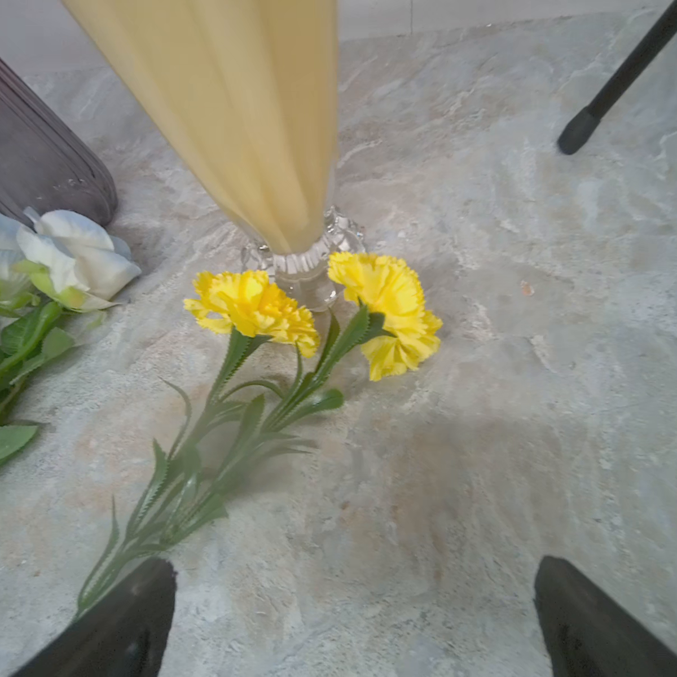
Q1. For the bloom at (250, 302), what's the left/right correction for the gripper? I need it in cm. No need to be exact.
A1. Left: 6 cm.

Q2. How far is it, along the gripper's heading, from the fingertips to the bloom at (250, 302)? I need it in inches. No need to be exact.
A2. 5 in.

